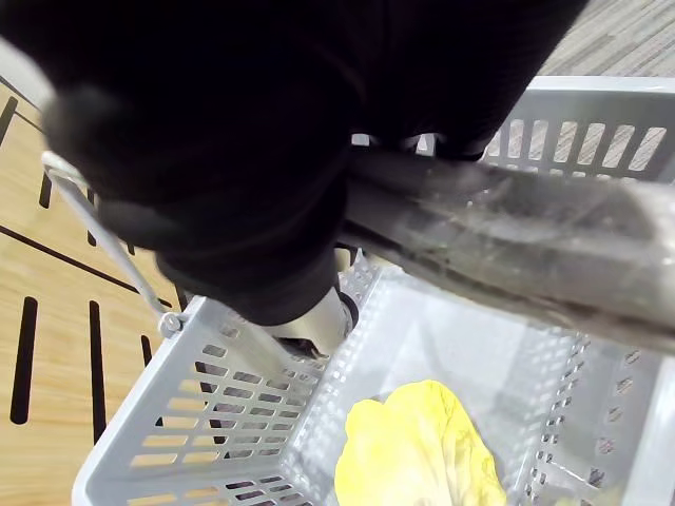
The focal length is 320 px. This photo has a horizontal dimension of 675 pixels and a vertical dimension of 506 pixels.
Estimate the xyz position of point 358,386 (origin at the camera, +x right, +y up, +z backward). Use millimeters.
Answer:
(32, -133, -349)

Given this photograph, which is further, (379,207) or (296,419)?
(296,419)

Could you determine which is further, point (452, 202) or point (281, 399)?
point (281, 399)

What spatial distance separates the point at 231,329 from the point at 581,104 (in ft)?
0.906

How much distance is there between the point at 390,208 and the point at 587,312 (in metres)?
0.044

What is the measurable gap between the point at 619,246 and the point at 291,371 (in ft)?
0.998

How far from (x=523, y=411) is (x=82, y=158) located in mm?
346

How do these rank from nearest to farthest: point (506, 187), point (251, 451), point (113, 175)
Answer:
point (113, 175) < point (506, 187) < point (251, 451)

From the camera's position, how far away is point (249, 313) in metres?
0.086

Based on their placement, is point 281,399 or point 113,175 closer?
point 113,175

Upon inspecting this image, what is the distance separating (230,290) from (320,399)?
12.77 inches

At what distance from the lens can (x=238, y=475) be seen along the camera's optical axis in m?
0.287

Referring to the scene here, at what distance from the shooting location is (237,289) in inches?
2.85

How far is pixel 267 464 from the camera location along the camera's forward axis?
32.3cm

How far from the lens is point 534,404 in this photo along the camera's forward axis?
0.281 metres

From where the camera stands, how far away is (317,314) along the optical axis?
0.317ft

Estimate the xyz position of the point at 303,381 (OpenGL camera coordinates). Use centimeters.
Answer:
(-2.8, -12.5, -34.4)

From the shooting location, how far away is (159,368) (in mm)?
212

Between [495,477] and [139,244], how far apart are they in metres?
0.320

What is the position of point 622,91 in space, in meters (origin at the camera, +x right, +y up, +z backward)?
(0.162, 0.097, -0.173)

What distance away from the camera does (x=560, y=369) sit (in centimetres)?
28.3

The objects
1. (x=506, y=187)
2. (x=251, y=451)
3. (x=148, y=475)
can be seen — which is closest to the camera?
(x=506, y=187)

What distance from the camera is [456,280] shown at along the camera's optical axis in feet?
0.238
